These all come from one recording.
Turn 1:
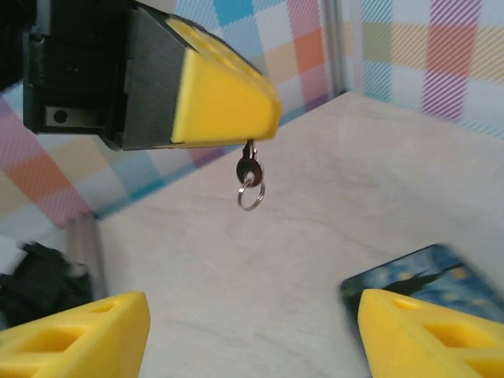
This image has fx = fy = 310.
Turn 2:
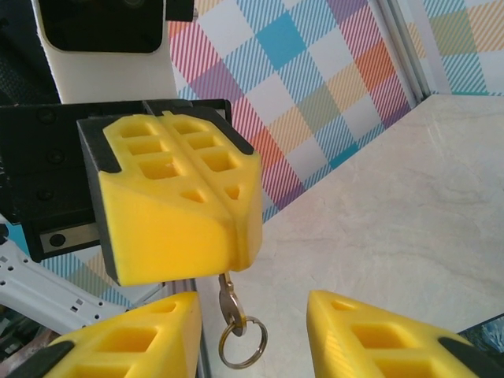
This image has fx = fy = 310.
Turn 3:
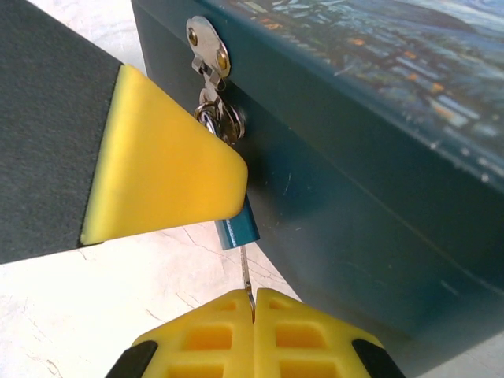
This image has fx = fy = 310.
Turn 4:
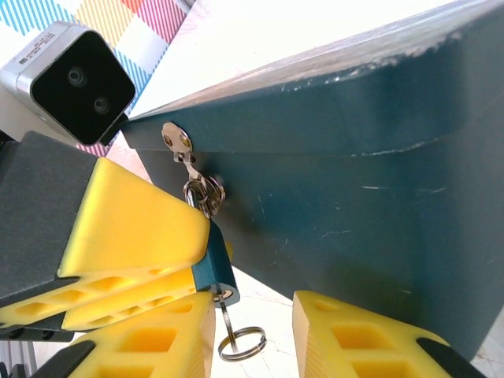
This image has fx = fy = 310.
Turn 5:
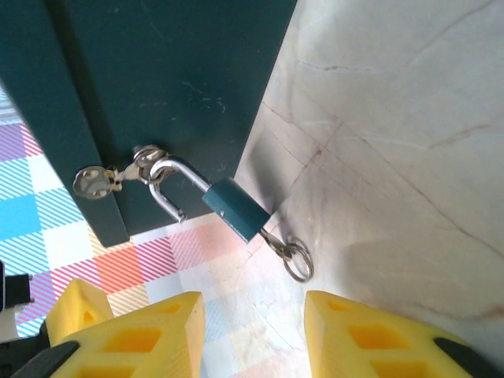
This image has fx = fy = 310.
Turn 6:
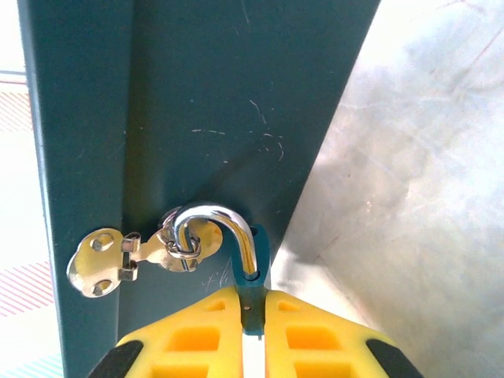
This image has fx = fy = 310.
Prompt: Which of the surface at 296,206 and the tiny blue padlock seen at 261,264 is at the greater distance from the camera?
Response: surface at 296,206

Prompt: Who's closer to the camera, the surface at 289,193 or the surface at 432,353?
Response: surface at 432,353

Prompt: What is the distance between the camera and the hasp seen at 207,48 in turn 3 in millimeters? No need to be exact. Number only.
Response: 92

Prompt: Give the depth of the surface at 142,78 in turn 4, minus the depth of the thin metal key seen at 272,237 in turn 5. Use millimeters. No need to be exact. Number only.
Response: 558

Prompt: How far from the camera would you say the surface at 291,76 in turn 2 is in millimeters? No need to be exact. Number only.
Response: 698

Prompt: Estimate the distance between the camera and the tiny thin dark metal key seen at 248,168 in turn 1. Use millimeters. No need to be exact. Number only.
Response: 132

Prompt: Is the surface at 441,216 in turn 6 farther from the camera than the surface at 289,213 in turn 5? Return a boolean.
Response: False

